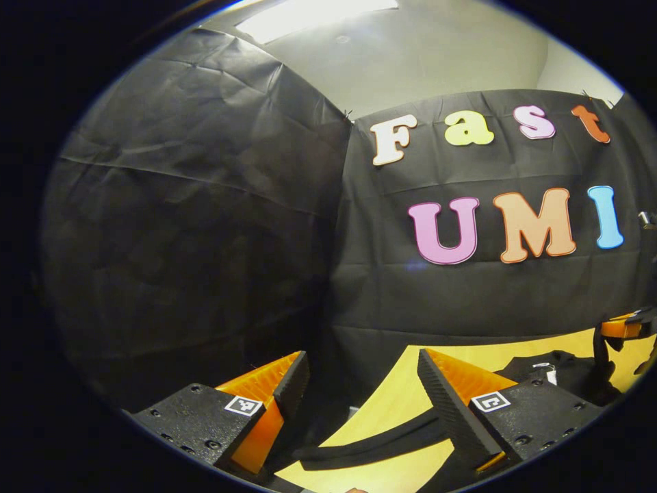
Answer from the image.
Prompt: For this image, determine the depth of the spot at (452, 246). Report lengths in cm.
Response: Close to 75.6 centimeters.

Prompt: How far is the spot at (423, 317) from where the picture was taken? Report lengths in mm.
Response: The camera is 812 millimeters from the spot at (423, 317).

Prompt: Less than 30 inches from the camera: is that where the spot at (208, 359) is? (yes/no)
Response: Yes

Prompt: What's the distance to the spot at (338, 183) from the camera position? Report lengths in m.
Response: Depth: 1.046 meters.

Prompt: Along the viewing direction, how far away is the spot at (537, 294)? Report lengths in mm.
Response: Close to 506 millimeters.

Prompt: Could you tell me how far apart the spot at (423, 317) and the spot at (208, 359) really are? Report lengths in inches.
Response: Straight line: 31.9 inches.

